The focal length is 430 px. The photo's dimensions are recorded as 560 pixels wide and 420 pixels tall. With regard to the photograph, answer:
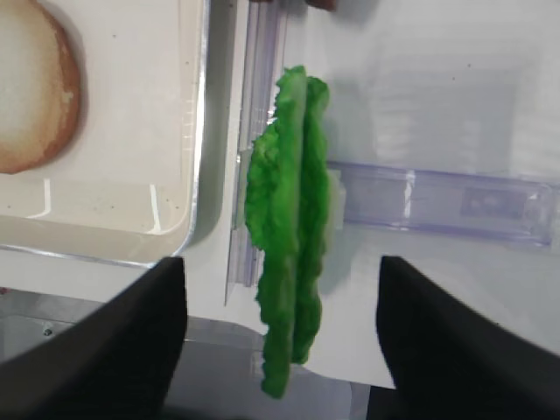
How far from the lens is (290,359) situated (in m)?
0.123

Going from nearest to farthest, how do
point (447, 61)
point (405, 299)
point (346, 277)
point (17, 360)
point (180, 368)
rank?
point (17, 360) → point (405, 299) → point (447, 61) → point (346, 277) → point (180, 368)

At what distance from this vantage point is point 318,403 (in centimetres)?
51.6

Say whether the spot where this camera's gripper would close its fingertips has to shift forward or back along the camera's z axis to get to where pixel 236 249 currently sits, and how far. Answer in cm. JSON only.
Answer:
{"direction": "forward", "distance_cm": 12.5}

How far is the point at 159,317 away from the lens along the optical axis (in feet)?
0.326

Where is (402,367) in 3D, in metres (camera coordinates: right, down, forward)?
(0.028, 0.040, 0.101)

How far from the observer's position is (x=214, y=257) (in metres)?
0.249

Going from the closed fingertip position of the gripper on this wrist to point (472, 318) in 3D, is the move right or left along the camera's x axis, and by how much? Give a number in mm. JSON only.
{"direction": "right", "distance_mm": 37}

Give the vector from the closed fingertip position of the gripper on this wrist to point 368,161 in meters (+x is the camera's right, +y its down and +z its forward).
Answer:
(0.047, -0.044, 0.107)

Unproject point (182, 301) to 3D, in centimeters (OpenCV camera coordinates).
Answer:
(-2.8, 2.9, 11.8)

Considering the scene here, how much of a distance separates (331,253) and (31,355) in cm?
18.3

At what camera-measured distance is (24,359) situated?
70mm

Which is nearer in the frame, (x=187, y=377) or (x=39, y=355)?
(x=39, y=355)

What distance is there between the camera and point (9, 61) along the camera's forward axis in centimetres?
22.1

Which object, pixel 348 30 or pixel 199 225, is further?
pixel 199 225

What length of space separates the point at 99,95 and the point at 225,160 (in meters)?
0.077

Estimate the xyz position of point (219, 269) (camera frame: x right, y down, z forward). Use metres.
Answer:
(-0.037, 0.042, 0.250)

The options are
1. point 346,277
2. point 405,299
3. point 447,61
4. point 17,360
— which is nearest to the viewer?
point 17,360

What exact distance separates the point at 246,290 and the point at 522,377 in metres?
0.202

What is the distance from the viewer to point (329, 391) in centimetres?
51.1

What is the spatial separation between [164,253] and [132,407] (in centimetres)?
15.3

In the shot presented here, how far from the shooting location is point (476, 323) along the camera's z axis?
8.2 cm

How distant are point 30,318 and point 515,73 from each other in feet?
1.869

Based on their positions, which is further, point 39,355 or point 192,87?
point 192,87

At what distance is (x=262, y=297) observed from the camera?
11.4cm

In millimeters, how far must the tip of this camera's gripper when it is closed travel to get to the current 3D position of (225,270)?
133

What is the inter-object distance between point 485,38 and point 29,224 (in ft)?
0.874
